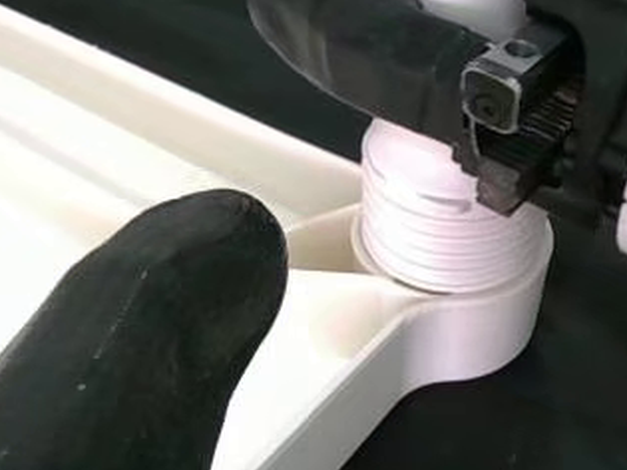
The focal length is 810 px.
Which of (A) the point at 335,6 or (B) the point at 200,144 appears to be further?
(B) the point at 200,144

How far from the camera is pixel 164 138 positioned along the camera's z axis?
315mm

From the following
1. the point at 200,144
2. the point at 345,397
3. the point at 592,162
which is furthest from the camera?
the point at 200,144

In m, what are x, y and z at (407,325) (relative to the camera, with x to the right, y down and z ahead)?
(0.027, 0.025, 0.227)

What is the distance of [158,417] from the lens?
71mm

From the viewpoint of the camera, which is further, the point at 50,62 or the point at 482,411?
the point at 50,62

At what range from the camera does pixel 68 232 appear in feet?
0.947

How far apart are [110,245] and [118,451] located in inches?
0.96

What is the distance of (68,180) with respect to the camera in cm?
30.3

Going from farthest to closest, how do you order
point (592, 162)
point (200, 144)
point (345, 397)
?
point (200, 144), point (345, 397), point (592, 162)

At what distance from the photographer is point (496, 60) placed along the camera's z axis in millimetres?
144

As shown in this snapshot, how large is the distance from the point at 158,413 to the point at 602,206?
0.364 feet

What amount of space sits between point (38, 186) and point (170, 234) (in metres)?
0.234

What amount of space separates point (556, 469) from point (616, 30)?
0.450 ft

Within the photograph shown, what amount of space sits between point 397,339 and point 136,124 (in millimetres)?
150

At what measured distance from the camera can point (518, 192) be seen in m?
0.157

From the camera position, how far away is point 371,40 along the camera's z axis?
165 millimetres

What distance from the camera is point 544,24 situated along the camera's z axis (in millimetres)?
149

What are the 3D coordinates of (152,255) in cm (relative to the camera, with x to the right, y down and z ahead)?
(-1.5, 0.2, 8.0)

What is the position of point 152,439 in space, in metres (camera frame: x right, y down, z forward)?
(-0.013, 0.016, 0.070)

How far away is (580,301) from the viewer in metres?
0.268

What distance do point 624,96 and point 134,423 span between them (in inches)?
4.26

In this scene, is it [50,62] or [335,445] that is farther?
[50,62]
